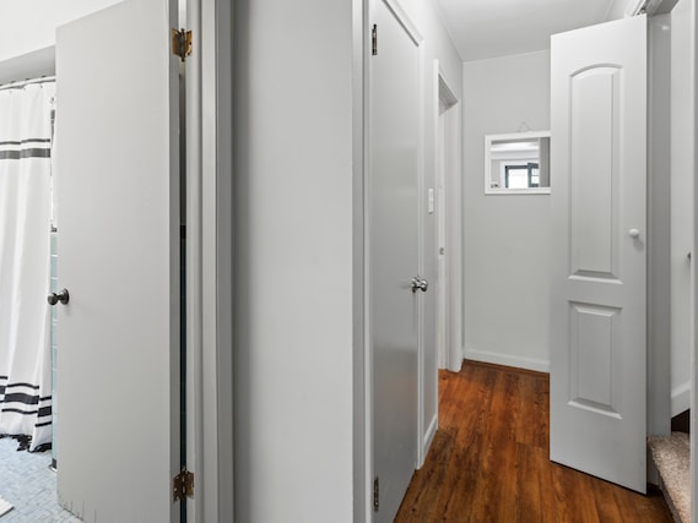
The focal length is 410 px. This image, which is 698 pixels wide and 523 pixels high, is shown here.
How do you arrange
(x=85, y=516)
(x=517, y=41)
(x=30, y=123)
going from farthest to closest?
(x=517, y=41) > (x=30, y=123) > (x=85, y=516)

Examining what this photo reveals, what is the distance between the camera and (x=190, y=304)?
138 centimetres

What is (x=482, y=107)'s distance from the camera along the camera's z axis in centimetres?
348

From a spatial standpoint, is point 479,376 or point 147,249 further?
point 479,376

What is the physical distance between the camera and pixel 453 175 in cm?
339

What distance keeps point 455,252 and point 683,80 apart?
1.85 metres

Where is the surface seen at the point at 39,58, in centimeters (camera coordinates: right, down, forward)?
(-165, -108, 215)

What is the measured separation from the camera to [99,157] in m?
1.59

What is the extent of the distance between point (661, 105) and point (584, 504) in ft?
5.90

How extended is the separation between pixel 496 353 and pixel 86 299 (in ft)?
10.3

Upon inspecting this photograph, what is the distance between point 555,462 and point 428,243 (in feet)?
4.27

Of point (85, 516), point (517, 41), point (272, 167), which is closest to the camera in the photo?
point (272, 167)

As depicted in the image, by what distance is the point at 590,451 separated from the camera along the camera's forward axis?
2.05 meters

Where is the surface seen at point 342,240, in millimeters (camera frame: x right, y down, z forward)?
(-19, -62, 1224)

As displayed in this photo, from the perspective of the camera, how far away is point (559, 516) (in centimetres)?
175

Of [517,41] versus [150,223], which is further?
[517,41]

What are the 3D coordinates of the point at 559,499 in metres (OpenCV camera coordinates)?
(0.94, 1.06, 1.86)

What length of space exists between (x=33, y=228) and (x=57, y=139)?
2.65ft

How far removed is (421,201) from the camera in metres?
2.07

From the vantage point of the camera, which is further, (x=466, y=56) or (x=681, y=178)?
(x=466, y=56)

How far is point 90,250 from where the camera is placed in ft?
5.34

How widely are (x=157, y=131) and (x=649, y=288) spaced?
2.17m

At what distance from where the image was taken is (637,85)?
186 centimetres
